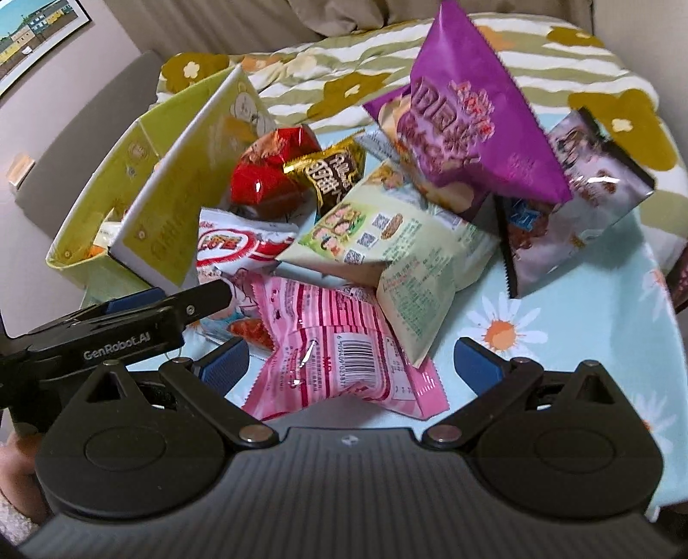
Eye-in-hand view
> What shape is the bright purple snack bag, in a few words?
Roughly a pointed pyramid
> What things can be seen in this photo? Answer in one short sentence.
There are several snack packets, a yellow-green box, a daisy-print cloth, patterned bedding, part of a framed picture and a black gripper.
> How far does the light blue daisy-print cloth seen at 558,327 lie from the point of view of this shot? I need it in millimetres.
187 millimeters
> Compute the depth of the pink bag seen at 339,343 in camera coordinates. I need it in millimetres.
176 millimeters
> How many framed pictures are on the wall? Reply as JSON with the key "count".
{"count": 1}
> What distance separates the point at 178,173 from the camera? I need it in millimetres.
263 millimeters
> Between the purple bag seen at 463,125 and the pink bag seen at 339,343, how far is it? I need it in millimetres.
143 millimeters
